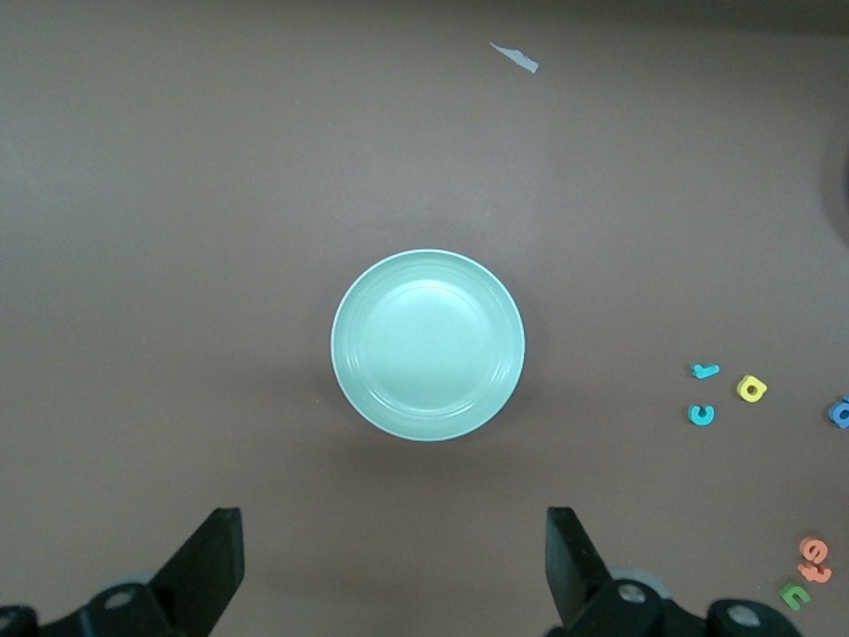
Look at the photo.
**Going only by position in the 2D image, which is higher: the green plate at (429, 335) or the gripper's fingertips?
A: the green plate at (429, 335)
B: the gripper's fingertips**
A: the green plate at (429, 335)

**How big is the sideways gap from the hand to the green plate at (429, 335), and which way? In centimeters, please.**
1.0 cm to the right

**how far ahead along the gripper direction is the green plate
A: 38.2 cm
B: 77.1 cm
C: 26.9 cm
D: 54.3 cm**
A: 38.2 cm

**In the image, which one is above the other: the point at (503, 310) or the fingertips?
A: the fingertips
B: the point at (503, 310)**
B: the point at (503, 310)

